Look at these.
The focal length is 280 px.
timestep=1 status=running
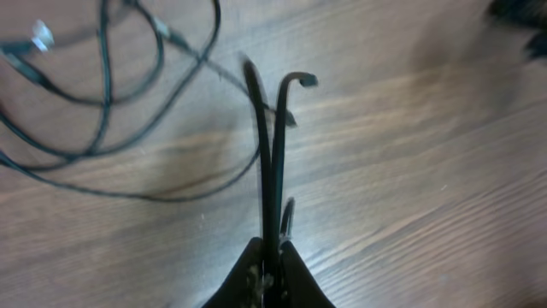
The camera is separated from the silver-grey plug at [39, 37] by 245 mm.
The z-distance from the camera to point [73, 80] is 254 mm.
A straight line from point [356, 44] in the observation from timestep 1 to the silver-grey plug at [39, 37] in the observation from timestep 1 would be 303 mm long.
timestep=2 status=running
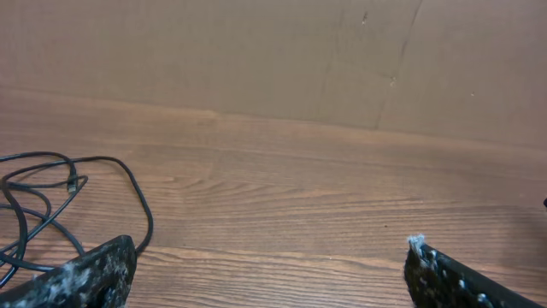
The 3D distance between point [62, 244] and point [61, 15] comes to 443 mm.
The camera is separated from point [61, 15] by 497 mm.
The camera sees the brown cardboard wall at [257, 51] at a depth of 549 mm.
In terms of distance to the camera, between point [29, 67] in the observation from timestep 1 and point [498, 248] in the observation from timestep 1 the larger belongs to point [498, 248] in the observation from timestep 1.
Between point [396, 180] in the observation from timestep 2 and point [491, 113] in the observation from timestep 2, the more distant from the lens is point [491, 113] in the observation from timestep 2.
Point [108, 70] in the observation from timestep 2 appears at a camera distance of 548 mm.
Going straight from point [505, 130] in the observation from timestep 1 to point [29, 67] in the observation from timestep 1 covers 521 mm.
